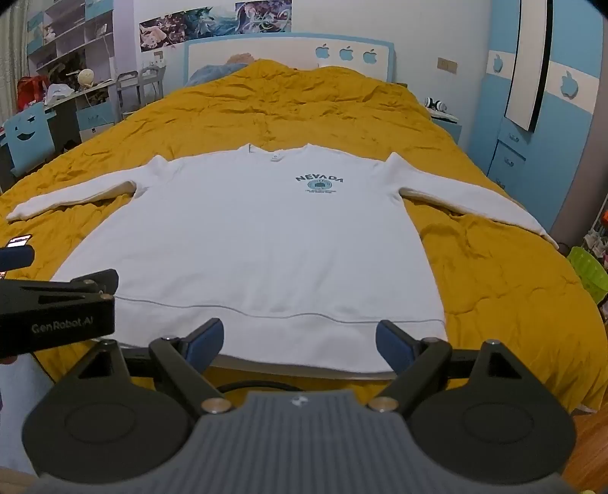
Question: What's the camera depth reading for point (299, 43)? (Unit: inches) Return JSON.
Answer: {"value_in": 63.1}

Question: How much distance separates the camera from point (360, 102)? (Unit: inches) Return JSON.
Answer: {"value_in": 51.4}

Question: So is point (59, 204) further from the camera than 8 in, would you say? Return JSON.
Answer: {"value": true}

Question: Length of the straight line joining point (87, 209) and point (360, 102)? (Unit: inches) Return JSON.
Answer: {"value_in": 52.5}

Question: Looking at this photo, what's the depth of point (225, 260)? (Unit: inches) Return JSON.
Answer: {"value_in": 12.7}

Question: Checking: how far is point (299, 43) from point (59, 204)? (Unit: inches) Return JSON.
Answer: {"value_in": 74.2}

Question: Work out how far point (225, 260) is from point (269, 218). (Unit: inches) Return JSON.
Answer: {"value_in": 4.6}

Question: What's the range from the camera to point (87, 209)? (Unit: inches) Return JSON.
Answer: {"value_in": 18.0}

